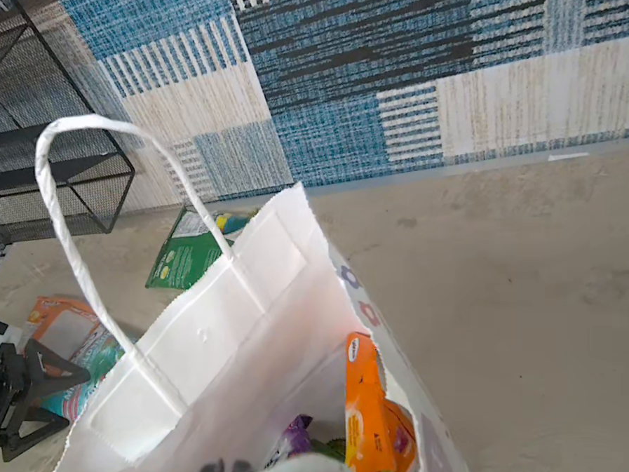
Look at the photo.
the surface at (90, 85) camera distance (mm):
643
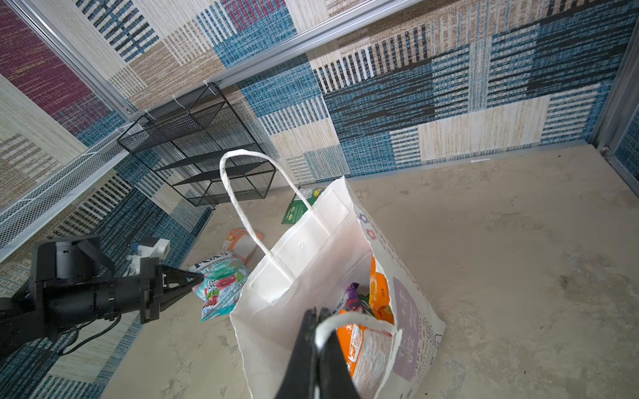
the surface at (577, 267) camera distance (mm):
355
